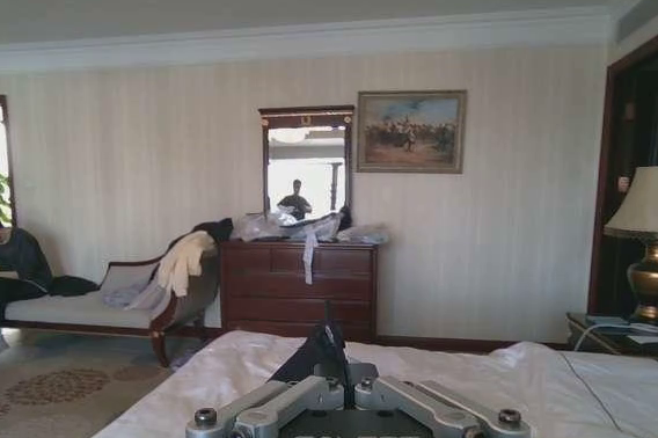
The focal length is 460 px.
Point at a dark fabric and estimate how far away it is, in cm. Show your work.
Position in the image: (21, 256)
Endpoints: (16, 272), (31, 235)
Span in the image = sqrt((31 - 16)**2 + (272 - 235)**2) = 40 px
Real span ~ 30.9 cm
Depth = focal length * real span / span in the image = 460 * 30.9 / 40 = 355.4 cm
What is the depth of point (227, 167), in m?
3.781
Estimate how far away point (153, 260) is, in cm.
396.4
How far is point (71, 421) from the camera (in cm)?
243.5
